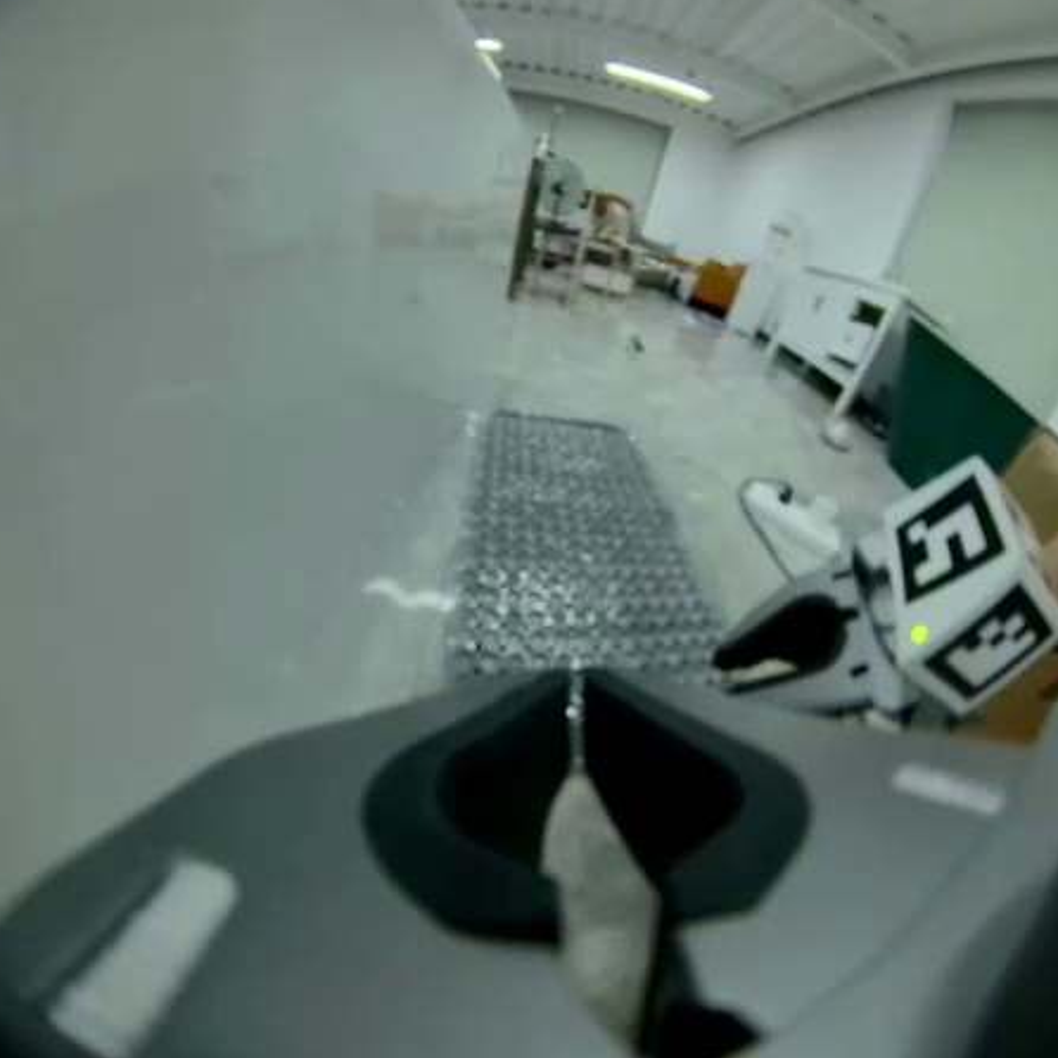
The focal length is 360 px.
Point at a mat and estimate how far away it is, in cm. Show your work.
Location: (572, 542)
Endpoints: (462, 547), (681, 544)
Size in pixels = √((681 − 462)² + (547 − 544)²) = 219 px
Real size ≈ 34.2 cm
Distance = focal length × real size / size in pixels = 360 × 34.2 / 219 = 56.2 cm
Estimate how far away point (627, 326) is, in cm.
198.0
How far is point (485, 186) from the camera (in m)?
0.375
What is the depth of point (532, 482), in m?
0.621
